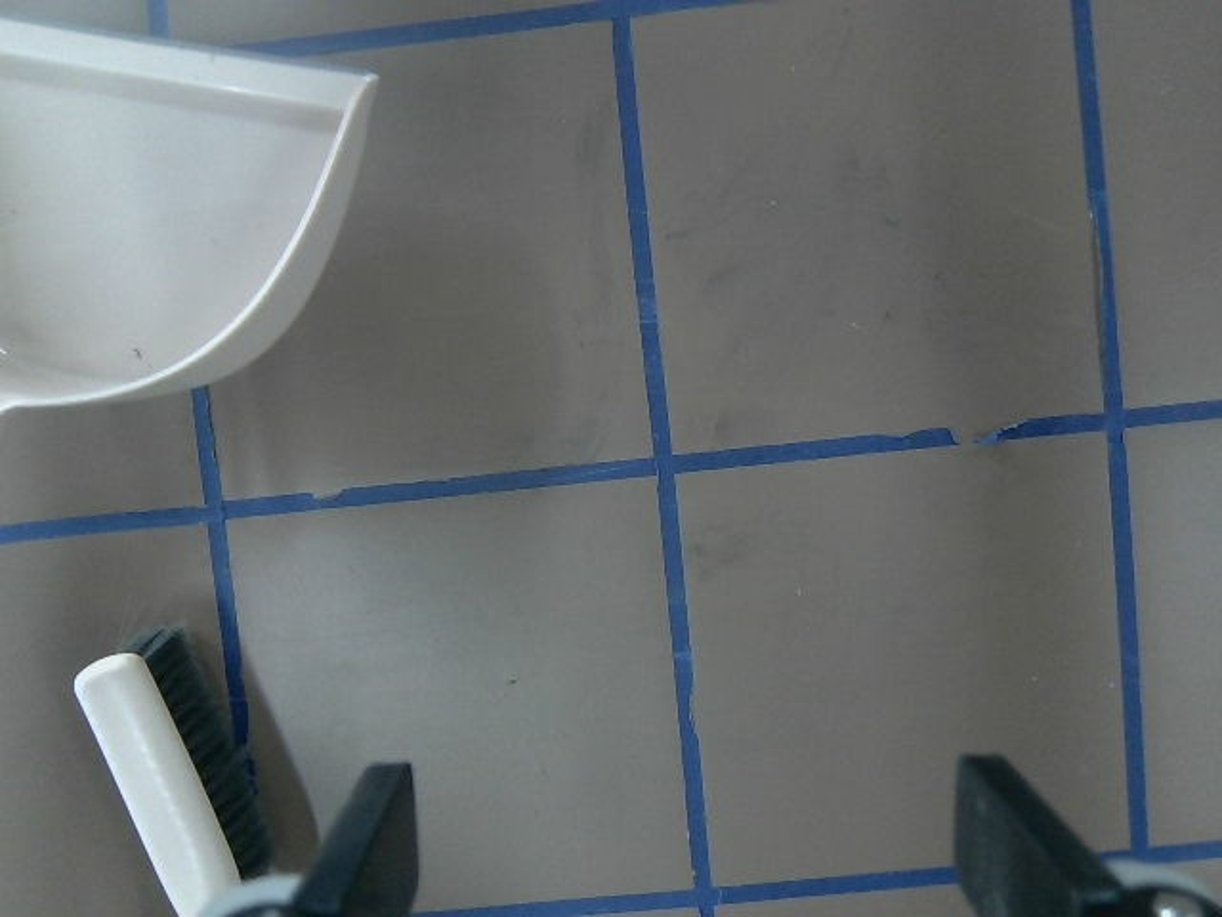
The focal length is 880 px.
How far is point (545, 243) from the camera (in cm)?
46.2
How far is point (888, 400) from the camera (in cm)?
46.3
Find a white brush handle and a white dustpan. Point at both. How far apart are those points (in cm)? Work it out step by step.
White brush handle: at (128, 717), depth ≈ 42.7 cm
White dustpan: at (176, 176), depth ≈ 45.9 cm
Gap across the image ≈ 27.2 cm
Depth gap = 45.9 - 42.7 = 3.2 cm
Distance = √(gap across the image² + depth gap²) = √(27.2² + 3.2²) = 27.4 cm
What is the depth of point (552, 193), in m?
0.460
